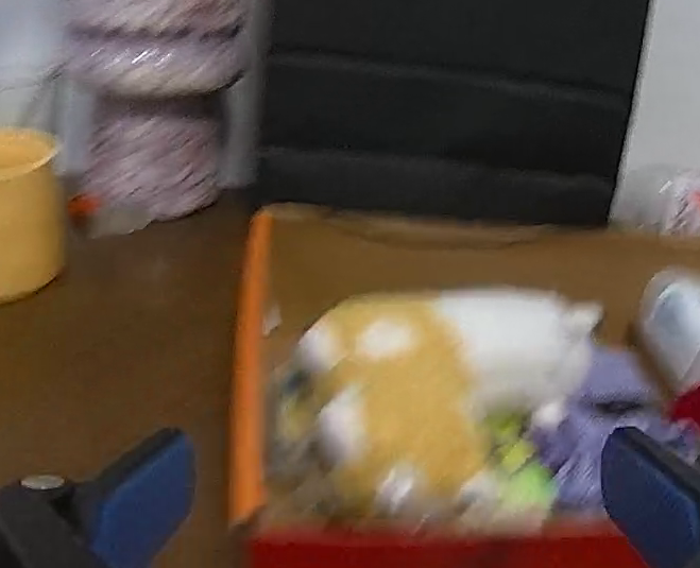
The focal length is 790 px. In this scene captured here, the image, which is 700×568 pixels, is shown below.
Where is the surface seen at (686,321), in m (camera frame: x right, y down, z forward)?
(0.174, 0.021, 0.387)

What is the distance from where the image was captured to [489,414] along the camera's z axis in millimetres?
313

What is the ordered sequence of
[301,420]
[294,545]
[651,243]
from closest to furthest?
[294,545]
[301,420]
[651,243]

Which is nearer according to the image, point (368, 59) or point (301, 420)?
point (301, 420)

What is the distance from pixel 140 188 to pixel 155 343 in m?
0.174

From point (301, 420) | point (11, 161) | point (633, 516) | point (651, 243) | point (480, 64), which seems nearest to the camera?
point (633, 516)

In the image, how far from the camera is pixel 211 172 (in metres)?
0.583

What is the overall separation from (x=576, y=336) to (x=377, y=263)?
128 millimetres

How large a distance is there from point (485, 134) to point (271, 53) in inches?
6.07

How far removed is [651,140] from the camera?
2.121 feet

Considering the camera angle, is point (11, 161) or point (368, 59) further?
point (368, 59)

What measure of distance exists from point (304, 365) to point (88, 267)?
23.8cm

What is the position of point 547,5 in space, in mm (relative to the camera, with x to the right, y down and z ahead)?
(129, -184, 492)

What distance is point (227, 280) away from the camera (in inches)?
19.25

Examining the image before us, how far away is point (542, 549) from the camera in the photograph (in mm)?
207

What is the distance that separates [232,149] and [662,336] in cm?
36.9

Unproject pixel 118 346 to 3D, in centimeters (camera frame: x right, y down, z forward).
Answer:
(-12.3, 3.4, 41.0)

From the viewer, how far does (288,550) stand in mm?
200

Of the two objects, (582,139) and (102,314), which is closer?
(102,314)

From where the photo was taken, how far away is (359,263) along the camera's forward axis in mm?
410

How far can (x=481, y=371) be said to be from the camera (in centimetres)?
30.6

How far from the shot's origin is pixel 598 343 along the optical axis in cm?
44.5

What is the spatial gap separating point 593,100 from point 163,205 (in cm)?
31.2
